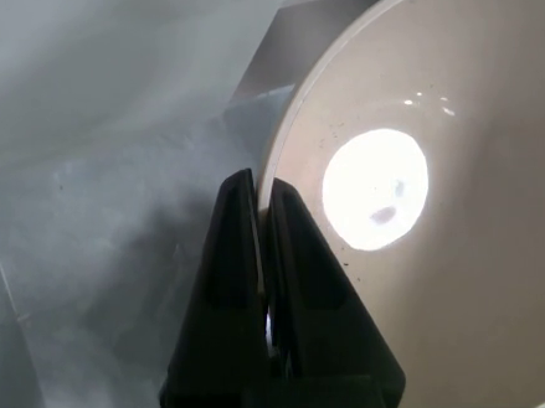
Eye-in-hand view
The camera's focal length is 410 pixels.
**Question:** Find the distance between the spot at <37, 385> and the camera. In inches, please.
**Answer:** 25.8in

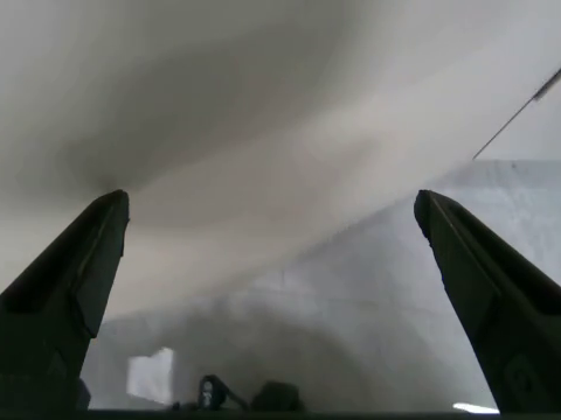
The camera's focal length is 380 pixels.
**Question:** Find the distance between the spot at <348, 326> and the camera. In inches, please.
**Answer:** 27.3in

